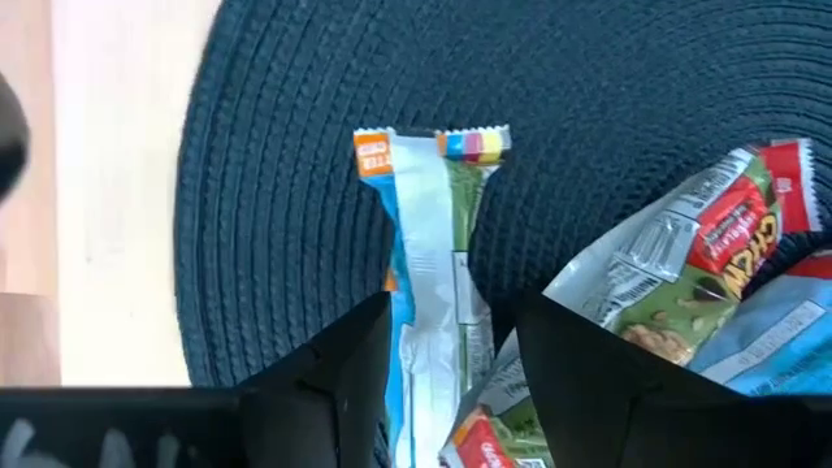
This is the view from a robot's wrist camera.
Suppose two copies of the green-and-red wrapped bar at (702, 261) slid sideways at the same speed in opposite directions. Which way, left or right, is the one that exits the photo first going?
right
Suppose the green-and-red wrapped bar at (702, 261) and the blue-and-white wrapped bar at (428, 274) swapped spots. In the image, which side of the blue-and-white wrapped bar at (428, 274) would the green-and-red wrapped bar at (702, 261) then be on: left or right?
left
